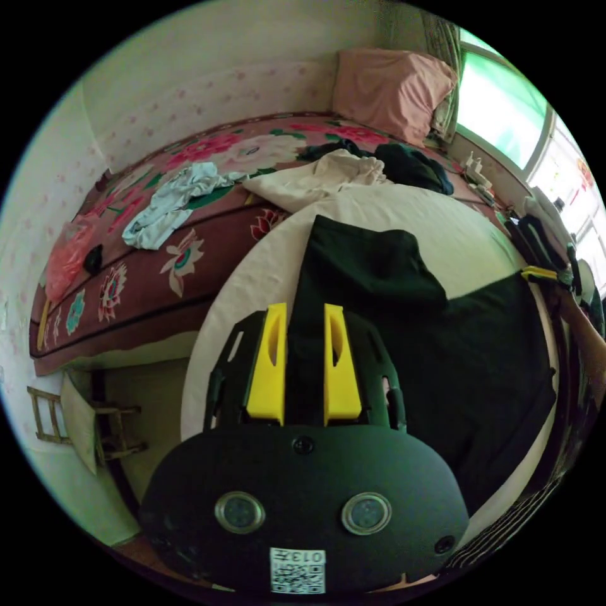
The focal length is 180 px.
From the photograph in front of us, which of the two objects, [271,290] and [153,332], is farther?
[153,332]

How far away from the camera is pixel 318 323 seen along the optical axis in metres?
0.21

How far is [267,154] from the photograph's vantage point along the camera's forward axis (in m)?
0.56

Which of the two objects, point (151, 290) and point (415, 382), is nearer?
point (415, 382)

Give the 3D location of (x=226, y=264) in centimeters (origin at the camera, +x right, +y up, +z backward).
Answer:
(-15.4, 8.3, -32.1)

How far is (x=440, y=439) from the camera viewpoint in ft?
0.50

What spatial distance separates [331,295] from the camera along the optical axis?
228 mm

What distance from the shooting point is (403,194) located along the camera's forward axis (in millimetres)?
343

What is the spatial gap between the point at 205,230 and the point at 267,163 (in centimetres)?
39.9

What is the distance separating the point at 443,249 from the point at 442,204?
0.20 metres

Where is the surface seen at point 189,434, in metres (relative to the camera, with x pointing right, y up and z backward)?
(-0.147, -0.162, -0.160)

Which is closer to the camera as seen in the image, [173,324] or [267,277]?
[267,277]

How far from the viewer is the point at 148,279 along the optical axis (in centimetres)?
31.0

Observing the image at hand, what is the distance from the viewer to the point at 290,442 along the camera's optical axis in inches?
1.80

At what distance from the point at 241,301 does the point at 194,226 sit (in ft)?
1.00

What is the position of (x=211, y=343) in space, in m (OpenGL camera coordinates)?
(-0.122, -0.047, -0.209)

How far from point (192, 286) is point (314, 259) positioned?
0.812 ft

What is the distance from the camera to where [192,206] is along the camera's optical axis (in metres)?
0.40

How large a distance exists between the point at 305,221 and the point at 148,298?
1.220 ft

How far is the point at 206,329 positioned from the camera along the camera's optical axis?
0.22 metres

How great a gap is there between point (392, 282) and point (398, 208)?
0.21 m
